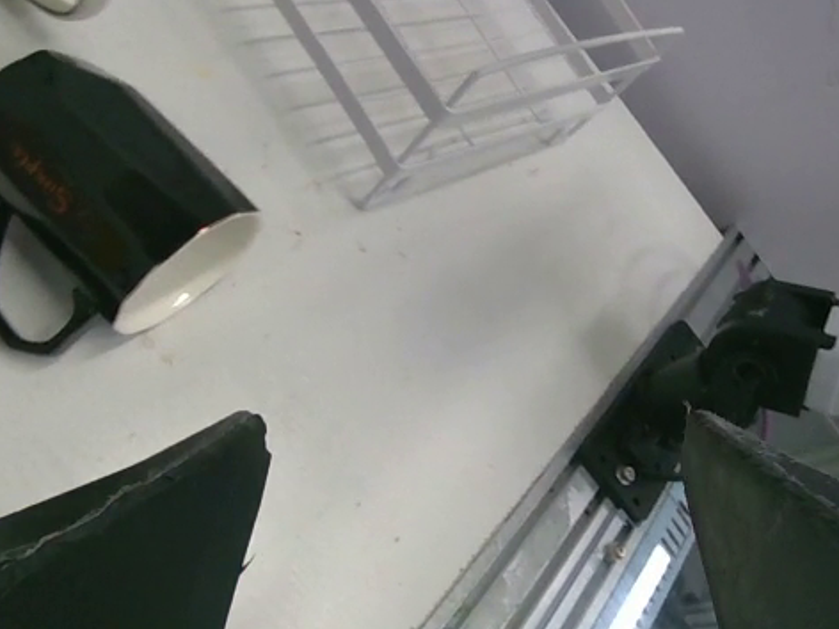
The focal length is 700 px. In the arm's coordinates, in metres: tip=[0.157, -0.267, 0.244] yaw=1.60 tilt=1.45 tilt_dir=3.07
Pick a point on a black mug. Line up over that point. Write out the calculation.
Black mug: at (141, 217)
Spot straight below the gripper: (178, 592)
Error right in the image ≈ -0.065 m
Error up in the image ≈ 0.127 m
Image right, in the arm's axes = (cos(yaw), sin(yaw)) = (cos(1.60), sin(1.60)) = (-0.029, 1.000)
Image up, in the arm's axes = (-sin(yaw), cos(yaw)) = (-1.000, -0.029)
Move = error right * image right + error up * image up = -0.065 * (-0.029, 1.000) + 0.127 * (-1.000, -0.029) = (-0.125, -0.069) m
Goal = tip + move = (0.157, -0.267) + (-0.125, -0.069) = (0.032, -0.336) m
Distance to move = sqrt((-0.125)^2 + (-0.069)^2) = 0.143 m
Already lined up (within 0.02 m)? 0.143 >= 0.02, so no
